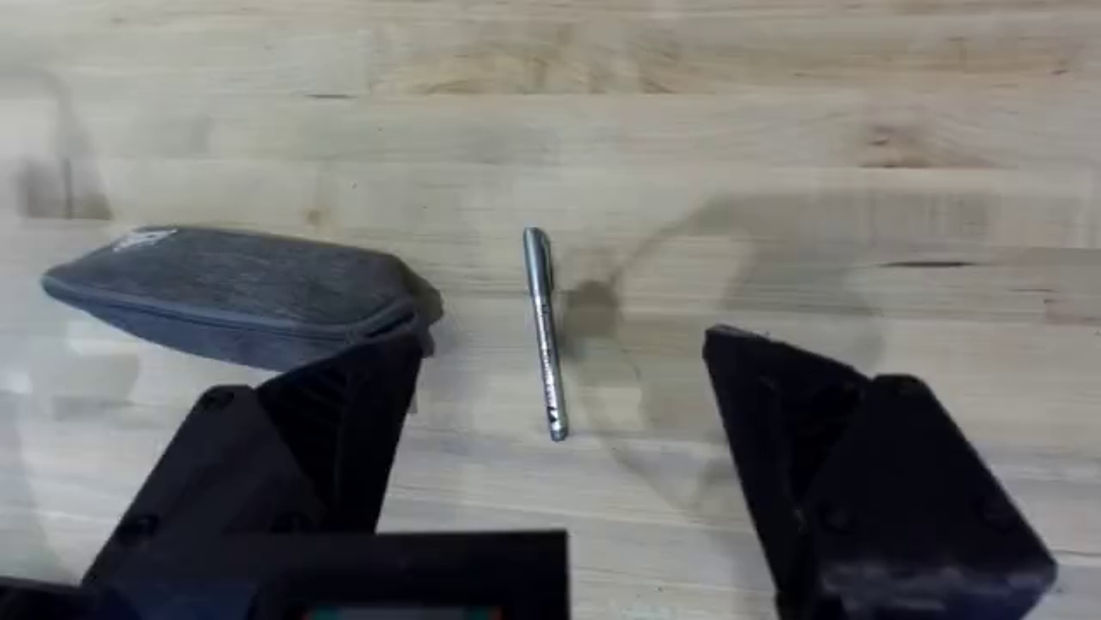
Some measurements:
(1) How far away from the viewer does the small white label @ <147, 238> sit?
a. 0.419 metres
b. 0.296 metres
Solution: a
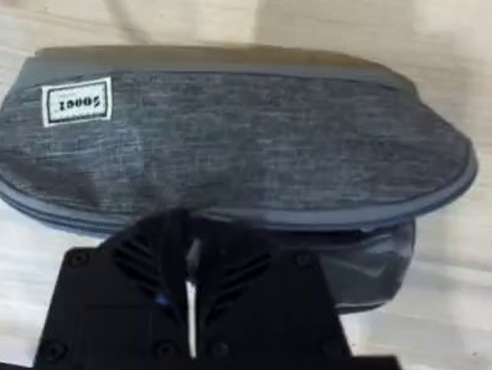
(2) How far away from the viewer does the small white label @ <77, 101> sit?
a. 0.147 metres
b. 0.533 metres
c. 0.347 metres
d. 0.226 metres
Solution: d
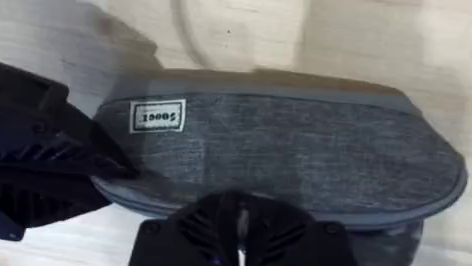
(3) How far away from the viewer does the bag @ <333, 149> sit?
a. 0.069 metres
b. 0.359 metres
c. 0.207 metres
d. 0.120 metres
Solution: c
